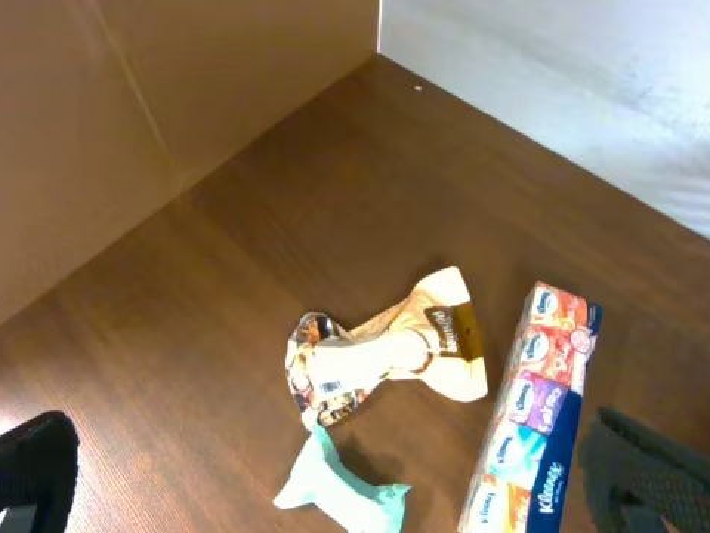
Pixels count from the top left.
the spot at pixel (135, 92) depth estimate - 542mm.
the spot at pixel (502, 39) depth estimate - 649mm.
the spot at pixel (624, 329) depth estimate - 563mm.
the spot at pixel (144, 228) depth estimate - 650mm.
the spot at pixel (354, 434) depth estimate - 508mm.
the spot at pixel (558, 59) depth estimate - 613mm.
